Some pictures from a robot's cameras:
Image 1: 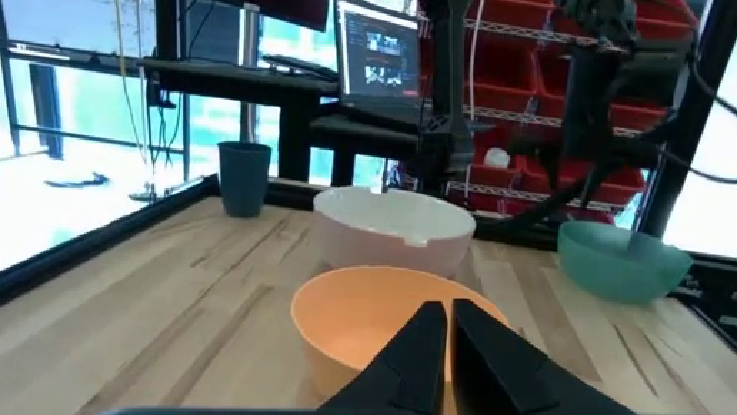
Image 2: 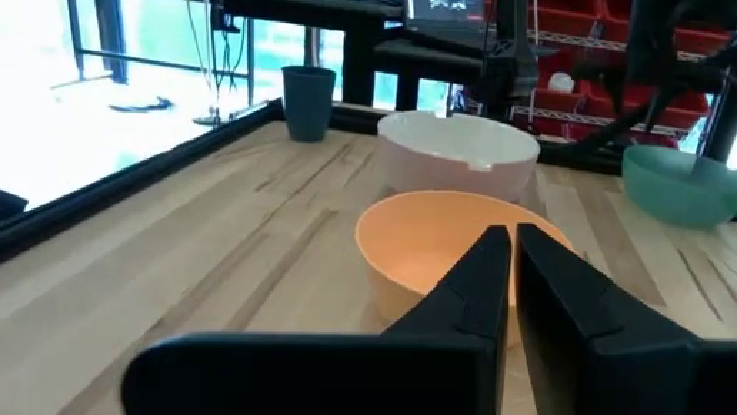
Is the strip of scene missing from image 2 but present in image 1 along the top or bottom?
top

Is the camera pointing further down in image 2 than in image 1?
yes

